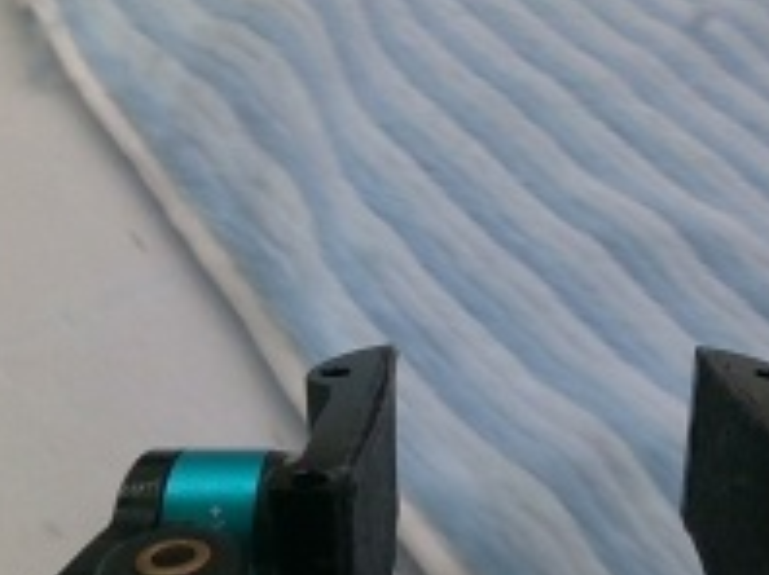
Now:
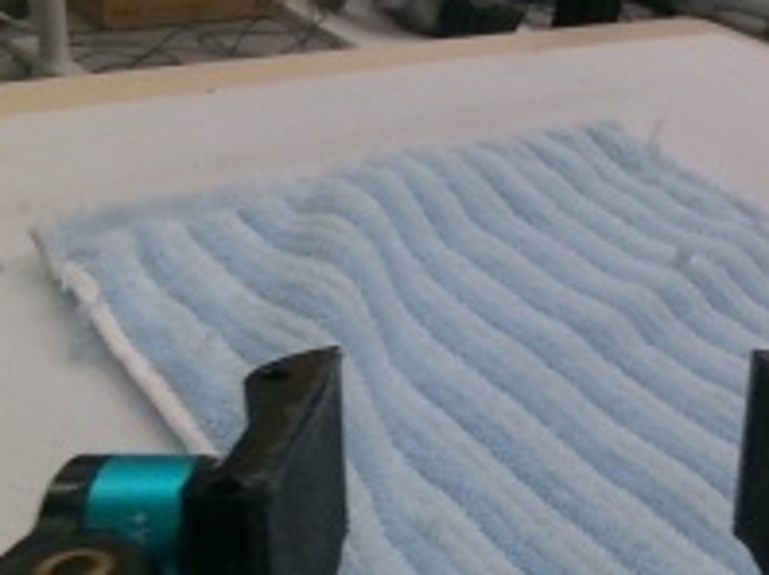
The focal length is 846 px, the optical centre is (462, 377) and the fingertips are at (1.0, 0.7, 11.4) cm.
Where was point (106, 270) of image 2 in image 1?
out of view
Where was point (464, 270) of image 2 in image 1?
[455, 16]
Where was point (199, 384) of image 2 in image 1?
[147, 106]
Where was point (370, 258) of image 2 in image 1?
out of view
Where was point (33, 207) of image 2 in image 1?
out of view
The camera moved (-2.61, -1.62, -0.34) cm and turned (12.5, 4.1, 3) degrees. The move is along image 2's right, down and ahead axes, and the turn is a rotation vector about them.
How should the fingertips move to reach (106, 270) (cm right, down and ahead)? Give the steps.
Match in image 1: out of view, so can't triangulate
Depth: about 23.3 cm
Right of the camera = (x - centre x) * depth / focal length = (106 - 462) * 23.3 / 846 = -9.8 cm
Down from the camera = (y - centre y) * depth / focal length = (270 - 377) * 23.3 / 846 = -2.9 cm
From the fingertips = (right, down, depth) - fingertips = (-9.8, -2.9, 23.3) - (1.0, 0.7, 11.4) = (-10.8, -3.6, 11.9) cm
Between the fingers? no
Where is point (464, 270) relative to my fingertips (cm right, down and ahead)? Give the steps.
Match in image 1: (455, 16)
Lens distortion: small
Corrected for the turn = (455, 16) rotated by (-12.5, -4.1, -3) degrees = (383, 220)
Parallax in x = 383 - 464 = -81 px
Pixels from centre = 383 - 462 = -79 px
Depth = (focal length * move right - pixels from centre * move ahead) / parallax = (846 * (-2.61) - (-79) * (-0.34)) / (-81) = (-2208.06 - 26.86) / (-81) = -2234.92 / (-81) = 27.6 cm
Right of the camera = (x - centre x) * depth / focal length = (464 - 462) * 27.6 / 846 = 0.1 cm
Down from the camera = (y - centre y) * depth / focal length = (270 - 377) * 27.6 / 846 = -3.5 cm
From the fingertips = (right, down, depth) - fingertips = (0.1, -3.5, 27.6) - (1.0, 0.7, 11.4) = (-0.9, -4.2, 16.2) cm
Between the fingers? no
